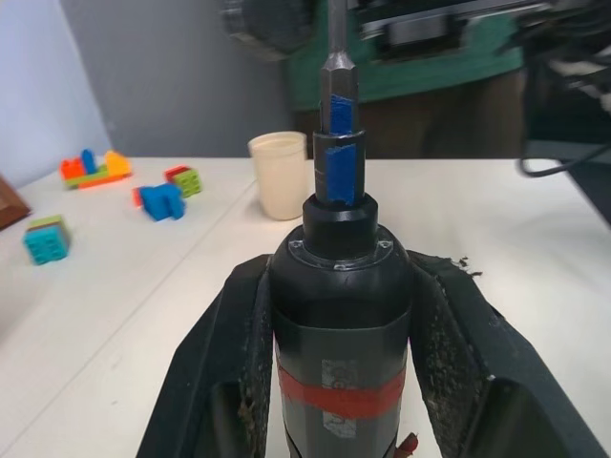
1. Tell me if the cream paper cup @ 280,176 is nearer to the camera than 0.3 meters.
No
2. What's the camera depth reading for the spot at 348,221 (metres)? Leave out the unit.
0.076
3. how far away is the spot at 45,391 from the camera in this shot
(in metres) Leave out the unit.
0.301
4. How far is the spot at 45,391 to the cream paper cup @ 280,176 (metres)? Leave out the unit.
0.312
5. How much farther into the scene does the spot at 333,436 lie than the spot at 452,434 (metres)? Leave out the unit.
0.022
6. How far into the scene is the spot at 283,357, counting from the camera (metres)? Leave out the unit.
0.089
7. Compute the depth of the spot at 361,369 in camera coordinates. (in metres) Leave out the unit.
0.080
